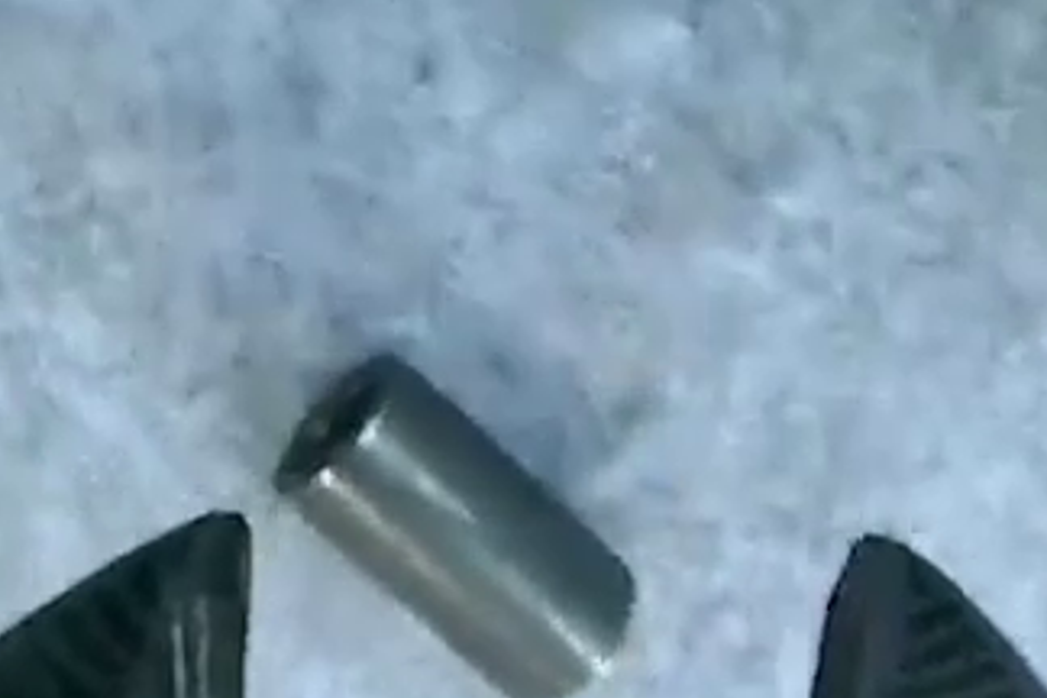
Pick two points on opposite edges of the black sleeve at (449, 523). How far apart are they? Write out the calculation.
Physical size ≈ 4.6 cm
Opposite edges: (314, 402), (609, 668)
Apparent size = √((609 − 314)² + (668 − 402)²) = 397 px
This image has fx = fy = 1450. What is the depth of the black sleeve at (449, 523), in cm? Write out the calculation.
Depth = focal length × physical size / apparent size = 1450 × 4.6 / 397 = 16.8 cm
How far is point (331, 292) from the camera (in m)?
0.151
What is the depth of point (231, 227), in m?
0.147
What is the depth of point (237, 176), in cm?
14.4
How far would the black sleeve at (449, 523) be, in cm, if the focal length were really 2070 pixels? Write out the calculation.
Depth = focal length × physical size / apparent size = 2070 × 4.6 / 397 = 24.0 cm
